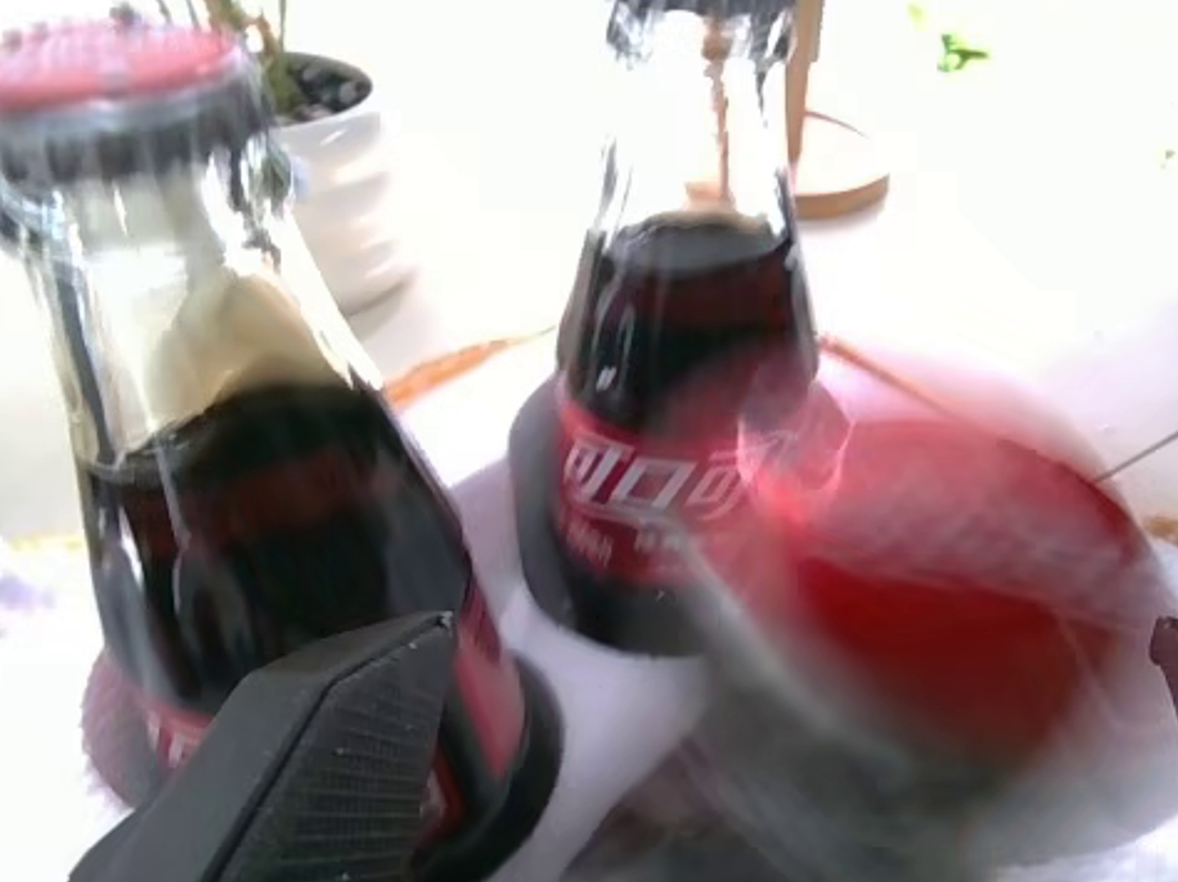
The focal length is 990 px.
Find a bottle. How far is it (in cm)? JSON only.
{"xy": [687, 319], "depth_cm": 17.4}
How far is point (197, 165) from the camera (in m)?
0.106
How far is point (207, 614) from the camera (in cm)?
13.4
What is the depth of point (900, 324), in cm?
46.1
